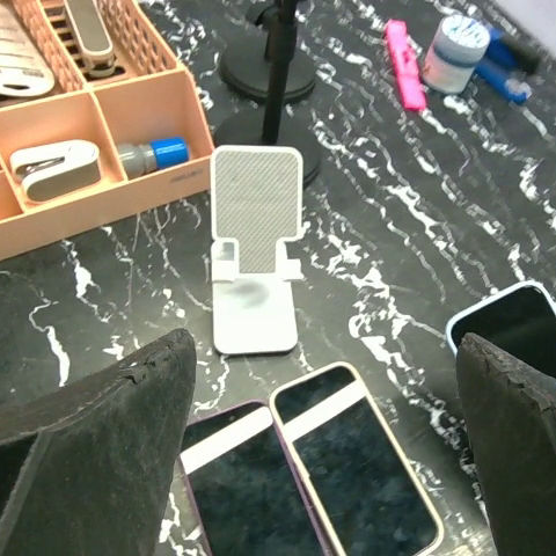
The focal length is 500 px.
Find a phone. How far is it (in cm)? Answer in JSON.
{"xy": [367, 492], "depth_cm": 35.6}
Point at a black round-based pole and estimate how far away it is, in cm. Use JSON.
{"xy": [248, 57], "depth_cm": 57.4}
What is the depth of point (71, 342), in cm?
37.9
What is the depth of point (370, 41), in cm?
67.0
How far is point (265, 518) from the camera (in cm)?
33.8
